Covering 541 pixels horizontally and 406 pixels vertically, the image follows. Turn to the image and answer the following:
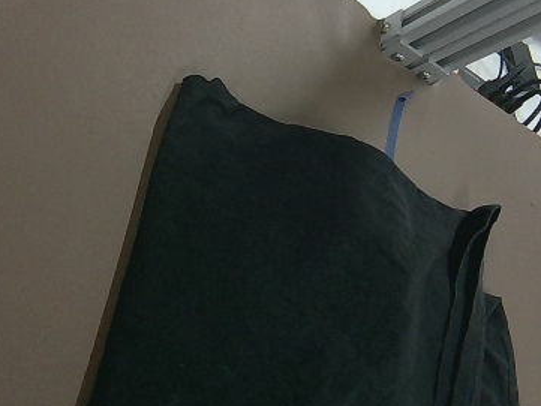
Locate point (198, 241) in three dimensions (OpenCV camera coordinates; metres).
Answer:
(-0.044, 0.024, 0.431)

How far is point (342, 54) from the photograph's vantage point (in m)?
0.55

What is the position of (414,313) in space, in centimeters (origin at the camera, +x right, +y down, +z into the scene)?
(10.8, 8.3, 52.6)

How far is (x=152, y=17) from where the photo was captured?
448 mm

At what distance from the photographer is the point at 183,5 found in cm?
46.6

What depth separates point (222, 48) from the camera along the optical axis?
0.48 metres

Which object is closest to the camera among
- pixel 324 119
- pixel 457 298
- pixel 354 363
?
pixel 354 363

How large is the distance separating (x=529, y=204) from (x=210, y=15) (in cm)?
36.0

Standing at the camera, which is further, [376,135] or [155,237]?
[376,135]

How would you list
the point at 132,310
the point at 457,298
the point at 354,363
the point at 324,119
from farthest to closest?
the point at 457,298, the point at 324,119, the point at 354,363, the point at 132,310

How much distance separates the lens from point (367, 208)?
1.695 feet

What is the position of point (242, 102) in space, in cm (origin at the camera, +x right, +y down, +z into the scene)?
(-2.0, -6.9, 47.8)

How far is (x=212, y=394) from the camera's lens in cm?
41.4

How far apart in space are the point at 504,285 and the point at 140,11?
38.1 centimetres

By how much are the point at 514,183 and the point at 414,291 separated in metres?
0.18

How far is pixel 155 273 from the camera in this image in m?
0.41

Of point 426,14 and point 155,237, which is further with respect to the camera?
point 426,14

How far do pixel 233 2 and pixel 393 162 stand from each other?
17.9cm

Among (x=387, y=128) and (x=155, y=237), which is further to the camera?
(x=387, y=128)

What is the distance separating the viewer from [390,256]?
0.52 metres

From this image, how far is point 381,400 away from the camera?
0.49 meters

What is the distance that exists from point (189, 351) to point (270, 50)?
0.22 metres

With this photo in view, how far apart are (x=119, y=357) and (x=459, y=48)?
34.8 centimetres
